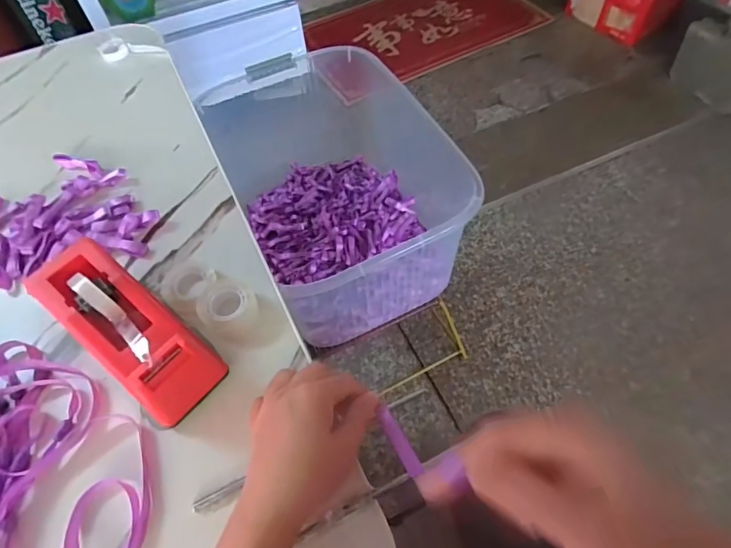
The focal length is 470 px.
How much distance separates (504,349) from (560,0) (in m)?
1.960

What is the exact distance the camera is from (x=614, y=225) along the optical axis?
137.6 centimetres

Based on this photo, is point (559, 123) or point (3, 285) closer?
point (3, 285)

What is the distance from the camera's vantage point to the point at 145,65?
2.025 ft

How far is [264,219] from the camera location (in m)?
0.914

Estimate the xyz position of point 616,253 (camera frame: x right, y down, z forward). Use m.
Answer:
(0.709, -0.059, 1.314)

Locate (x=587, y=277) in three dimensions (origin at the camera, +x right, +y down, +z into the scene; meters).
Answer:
(0.609, 0.010, 1.274)

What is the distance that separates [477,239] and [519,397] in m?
0.483

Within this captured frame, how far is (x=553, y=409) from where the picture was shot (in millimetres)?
1092

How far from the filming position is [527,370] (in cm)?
113.1

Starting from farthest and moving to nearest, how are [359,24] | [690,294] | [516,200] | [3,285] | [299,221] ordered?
[359,24] > [516,200] > [690,294] > [299,221] > [3,285]

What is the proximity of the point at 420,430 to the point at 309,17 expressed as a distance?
1.871 metres

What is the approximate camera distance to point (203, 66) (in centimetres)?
159.8

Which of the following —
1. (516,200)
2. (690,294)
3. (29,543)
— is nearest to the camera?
(29,543)

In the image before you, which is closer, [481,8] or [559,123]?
[559,123]

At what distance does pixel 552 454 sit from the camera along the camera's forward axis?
0.199 metres

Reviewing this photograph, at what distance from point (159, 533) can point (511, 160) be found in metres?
1.492

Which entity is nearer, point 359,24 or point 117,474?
point 117,474

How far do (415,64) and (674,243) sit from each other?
3.735 ft

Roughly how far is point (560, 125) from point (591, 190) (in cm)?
27.9

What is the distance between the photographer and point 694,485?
94.5cm

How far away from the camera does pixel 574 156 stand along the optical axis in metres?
1.526

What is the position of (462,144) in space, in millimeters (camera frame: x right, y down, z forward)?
(336, -449, 1611)
